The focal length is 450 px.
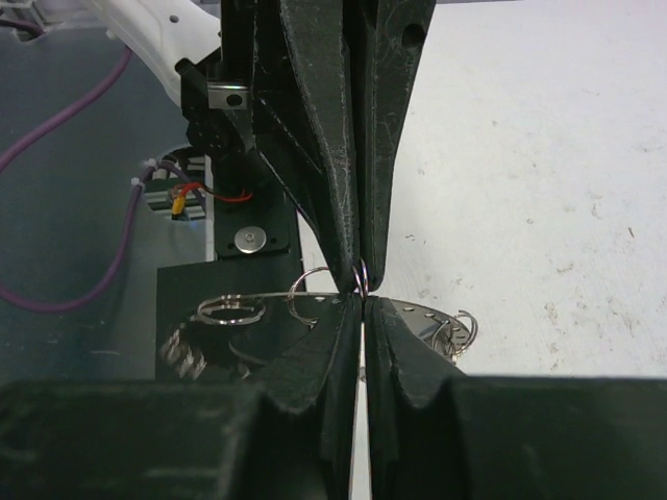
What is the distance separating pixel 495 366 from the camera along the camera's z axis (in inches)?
15.34

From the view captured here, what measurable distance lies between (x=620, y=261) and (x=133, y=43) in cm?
49.0

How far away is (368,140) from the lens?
0.138 m

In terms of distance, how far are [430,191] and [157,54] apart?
0.281m

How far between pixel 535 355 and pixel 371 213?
0.322m

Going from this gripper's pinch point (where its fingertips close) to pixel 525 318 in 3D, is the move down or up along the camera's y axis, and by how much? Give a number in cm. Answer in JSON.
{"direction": "down", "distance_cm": 4.6}

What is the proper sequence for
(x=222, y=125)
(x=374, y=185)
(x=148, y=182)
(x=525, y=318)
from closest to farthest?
(x=374, y=185) → (x=222, y=125) → (x=525, y=318) → (x=148, y=182)

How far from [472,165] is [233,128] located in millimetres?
267

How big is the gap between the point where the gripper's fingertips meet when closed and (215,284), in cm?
30.1

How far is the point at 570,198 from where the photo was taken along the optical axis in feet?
1.549

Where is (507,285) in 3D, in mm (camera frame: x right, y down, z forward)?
(168, 35, 425)

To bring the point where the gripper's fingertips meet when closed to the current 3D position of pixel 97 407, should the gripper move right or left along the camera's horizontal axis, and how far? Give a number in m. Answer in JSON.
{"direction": "left", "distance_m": 0.027}

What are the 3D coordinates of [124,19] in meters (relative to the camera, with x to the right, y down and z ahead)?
(-0.161, -0.180, 0.362)

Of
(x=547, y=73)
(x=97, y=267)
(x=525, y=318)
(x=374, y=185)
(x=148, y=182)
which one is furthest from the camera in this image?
(x=547, y=73)

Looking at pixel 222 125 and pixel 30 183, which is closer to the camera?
pixel 222 125

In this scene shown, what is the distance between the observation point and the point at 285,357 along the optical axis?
0.093 metres

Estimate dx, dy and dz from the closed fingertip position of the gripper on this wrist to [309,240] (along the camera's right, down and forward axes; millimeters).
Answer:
(-32, -28, 300)

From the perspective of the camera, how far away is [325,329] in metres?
0.119

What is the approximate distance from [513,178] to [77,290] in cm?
44.8

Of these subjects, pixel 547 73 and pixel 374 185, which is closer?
pixel 374 185

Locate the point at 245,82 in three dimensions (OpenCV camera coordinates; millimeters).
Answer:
(-35, -67, 183)

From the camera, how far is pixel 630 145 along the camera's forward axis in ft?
1.666

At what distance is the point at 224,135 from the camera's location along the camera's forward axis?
369mm

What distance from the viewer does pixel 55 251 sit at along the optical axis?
1.458ft

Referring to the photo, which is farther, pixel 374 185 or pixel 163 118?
pixel 163 118

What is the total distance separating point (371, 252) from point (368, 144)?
0.110 ft

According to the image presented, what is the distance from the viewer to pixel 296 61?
0.128 meters
